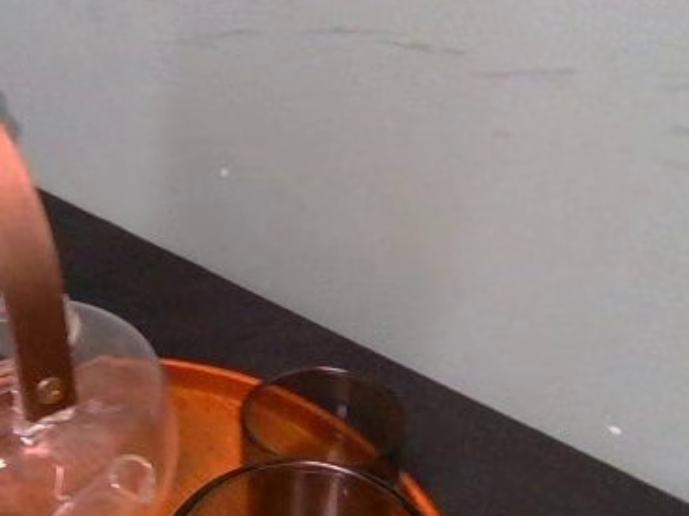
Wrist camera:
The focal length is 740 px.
Is the spot at (248, 206) nearer to the point the photo was taken from than the spot at (388, 406)? True or false?
false
Could you tell me how far apart the spot at (433, 182) and the spot at (248, 206) really are (centimeters)?
16.0
Tell me the distance between the camera and the spot at (403, 81). (in centimeters)
41.4
Find which of the spot at (309, 223) and the spot at (588, 122) lies farther from the camera.
spot at (309, 223)
Need depth of the spot at (450, 358) from the camera. (in centimeters)
44.0
what depth is the spot at (433, 182) at
(in centimeters)
41.7
